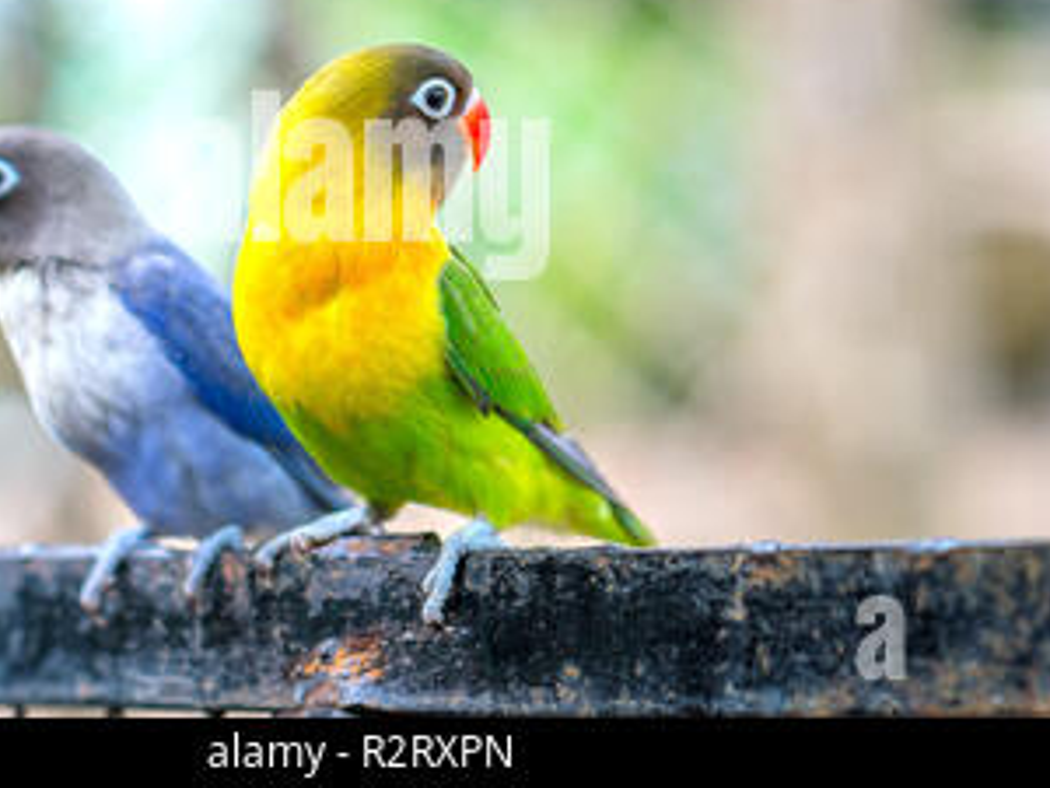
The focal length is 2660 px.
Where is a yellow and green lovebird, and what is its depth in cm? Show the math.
Position in the image: (397, 320)
Opposite edges: (320, 75), (439, 621)
Span in the image = √((439 - 320)² + (621 - 75)²) = 559 px
Actual span ≈ 10.6 cm
Distance = focal length · actual span / span in the image = 2660 · 10.6 / 559 = 50.4 cm
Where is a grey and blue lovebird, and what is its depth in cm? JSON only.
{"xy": [124, 351], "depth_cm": 59.3}
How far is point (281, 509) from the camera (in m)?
0.593
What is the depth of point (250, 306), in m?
0.497
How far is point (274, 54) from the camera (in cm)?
74.5
